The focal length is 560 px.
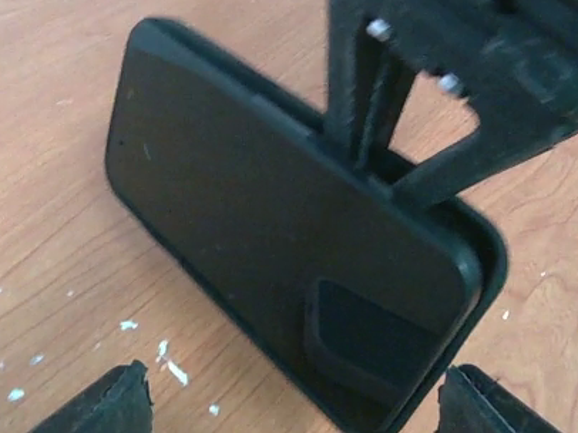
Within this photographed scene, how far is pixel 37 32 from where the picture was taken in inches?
13.45

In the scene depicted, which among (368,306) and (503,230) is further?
(503,230)

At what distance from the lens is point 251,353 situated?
0.219 meters

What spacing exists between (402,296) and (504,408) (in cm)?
6.8

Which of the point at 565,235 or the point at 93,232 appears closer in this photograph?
the point at 93,232

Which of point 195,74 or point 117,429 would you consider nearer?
point 117,429

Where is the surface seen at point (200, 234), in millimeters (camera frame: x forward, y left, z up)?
(192, 31, -6)

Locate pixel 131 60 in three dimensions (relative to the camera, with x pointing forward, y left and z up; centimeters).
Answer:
(19.5, 5.6, 5.5)

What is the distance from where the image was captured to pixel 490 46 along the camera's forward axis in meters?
0.100

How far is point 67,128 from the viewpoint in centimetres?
28.9

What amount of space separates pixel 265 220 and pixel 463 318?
2.52 inches

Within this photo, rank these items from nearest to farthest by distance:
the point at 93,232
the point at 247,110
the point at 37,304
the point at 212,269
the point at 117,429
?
the point at 117,429 → the point at 247,110 → the point at 212,269 → the point at 37,304 → the point at 93,232

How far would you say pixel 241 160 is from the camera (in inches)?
6.69

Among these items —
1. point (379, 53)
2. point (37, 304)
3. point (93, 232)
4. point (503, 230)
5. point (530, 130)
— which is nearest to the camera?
point (530, 130)

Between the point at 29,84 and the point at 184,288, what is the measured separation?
0.537ft

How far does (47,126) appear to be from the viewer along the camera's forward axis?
0.290 metres

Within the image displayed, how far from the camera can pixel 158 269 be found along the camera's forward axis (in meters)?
0.239

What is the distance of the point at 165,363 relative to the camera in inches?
8.40

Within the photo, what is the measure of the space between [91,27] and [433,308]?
0.993 ft

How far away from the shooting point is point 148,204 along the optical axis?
0.210 metres

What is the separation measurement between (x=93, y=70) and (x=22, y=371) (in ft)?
0.605

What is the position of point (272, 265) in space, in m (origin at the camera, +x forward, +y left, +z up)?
(0.171, 0.005, -0.015)

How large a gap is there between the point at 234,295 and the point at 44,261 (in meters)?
0.100
